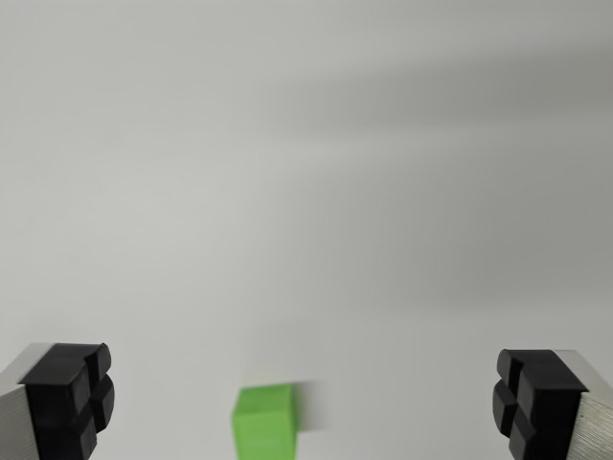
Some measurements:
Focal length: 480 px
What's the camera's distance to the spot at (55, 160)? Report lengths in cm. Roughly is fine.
45 cm
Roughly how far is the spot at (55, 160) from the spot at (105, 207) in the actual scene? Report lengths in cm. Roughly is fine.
6 cm
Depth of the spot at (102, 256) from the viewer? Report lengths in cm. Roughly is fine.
47 cm
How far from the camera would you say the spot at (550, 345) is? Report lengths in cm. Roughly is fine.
47 cm
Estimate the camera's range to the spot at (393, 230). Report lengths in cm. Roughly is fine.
45 cm
